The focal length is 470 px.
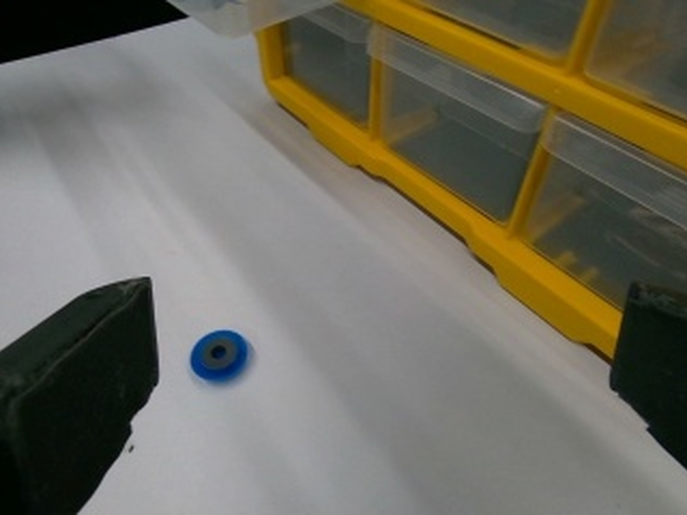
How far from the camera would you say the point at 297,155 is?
35.9cm

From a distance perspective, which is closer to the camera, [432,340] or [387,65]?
[432,340]

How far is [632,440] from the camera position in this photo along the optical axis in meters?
0.21

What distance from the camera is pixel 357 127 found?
0.34 m

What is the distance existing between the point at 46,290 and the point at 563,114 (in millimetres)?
290

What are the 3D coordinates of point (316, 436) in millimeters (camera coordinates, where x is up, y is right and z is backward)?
(-82, -12, -212)

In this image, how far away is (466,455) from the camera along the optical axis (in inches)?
8.09

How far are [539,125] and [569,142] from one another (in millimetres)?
17

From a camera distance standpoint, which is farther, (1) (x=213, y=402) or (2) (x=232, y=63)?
(2) (x=232, y=63)

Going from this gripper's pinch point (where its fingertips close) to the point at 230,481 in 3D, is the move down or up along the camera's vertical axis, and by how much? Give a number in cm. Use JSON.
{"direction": "down", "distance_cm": 9.0}

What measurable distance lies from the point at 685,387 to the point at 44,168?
1.331ft

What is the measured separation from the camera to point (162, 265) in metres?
0.28

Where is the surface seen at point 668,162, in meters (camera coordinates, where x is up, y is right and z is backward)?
(0.037, 0.124, -0.179)

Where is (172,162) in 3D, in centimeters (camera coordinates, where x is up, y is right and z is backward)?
(7.3, -13.1, -35.5)

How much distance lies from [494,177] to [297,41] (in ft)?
0.64

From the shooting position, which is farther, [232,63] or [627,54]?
[232,63]

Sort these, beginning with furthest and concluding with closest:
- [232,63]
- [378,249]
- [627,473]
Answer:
[232,63] > [378,249] > [627,473]

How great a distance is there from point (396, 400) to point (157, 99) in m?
0.35

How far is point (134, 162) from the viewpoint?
355 millimetres

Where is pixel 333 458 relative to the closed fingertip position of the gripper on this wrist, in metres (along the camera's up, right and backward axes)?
(-0.082, -0.011, -0.093)

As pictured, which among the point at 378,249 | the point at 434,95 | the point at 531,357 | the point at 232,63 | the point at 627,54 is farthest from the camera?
the point at 232,63

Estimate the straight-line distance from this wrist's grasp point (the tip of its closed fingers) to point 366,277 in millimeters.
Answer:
163

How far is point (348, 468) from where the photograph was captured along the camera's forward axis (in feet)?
0.67

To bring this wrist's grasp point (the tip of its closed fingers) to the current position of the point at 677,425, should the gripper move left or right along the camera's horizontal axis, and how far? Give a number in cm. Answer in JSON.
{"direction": "right", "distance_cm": 4.5}

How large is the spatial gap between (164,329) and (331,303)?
0.303 ft

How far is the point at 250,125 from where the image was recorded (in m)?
0.39

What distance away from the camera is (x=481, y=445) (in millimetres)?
209
